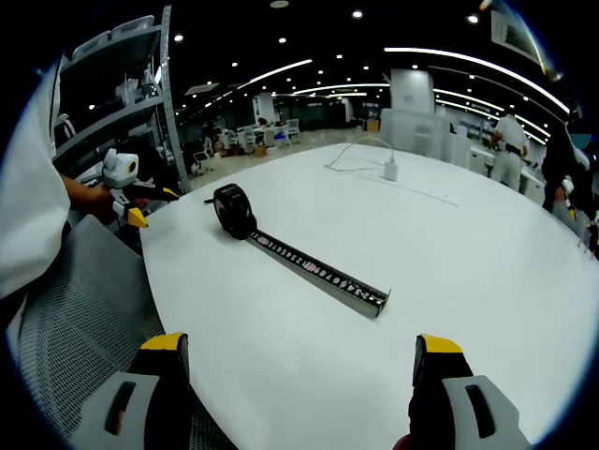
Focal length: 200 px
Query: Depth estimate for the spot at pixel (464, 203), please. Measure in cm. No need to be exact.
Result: 38cm.
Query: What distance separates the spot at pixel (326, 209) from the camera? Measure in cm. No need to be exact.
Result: 37cm.
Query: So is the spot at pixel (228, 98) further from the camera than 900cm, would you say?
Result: No.
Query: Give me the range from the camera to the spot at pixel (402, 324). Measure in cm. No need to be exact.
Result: 17cm.
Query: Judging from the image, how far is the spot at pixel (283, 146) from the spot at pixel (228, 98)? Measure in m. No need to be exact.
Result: 2.50m.
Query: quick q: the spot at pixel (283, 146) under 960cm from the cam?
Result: Yes.
